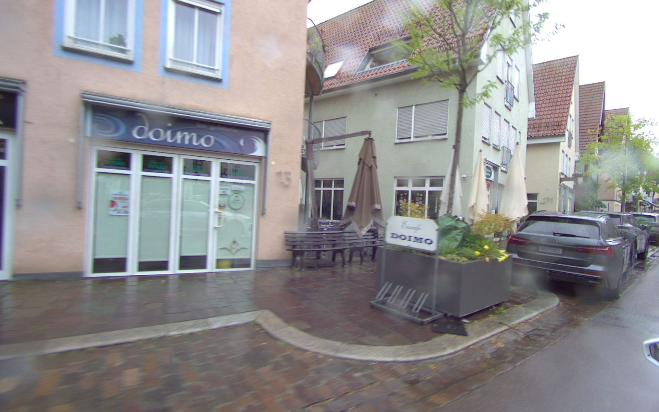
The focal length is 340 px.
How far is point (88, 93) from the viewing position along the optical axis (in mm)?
5505

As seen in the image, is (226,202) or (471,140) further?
(471,140)

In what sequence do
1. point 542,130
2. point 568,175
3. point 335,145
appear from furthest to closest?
1. point 568,175
2. point 542,130
3. point 335,145

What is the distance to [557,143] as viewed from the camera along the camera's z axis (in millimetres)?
21049

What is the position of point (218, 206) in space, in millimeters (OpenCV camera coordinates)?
(-2278, -35, 6807)

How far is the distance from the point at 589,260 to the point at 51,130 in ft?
29.8

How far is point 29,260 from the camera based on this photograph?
17.7 ft

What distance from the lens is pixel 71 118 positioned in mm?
5581

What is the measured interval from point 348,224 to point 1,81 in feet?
25.7

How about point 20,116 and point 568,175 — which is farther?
point 568,175

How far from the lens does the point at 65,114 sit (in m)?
5.55

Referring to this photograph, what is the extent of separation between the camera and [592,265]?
564cm

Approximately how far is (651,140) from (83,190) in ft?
69.6

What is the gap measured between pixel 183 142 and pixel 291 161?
2181mm

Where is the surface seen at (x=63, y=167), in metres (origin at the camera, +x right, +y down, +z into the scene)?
(-4.42, -0.65, 5.57)

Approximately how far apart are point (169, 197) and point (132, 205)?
0.62 m

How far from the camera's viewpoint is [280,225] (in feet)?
23.9

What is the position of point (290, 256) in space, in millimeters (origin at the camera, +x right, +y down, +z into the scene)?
(-912, 1027, 7487)

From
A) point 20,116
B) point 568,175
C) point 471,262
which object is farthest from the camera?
point 568,175

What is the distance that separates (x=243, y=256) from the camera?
711 cm

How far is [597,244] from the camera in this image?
5699 millimetres

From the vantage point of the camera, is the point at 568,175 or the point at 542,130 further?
the point at 568,175

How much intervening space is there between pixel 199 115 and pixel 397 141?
930cm
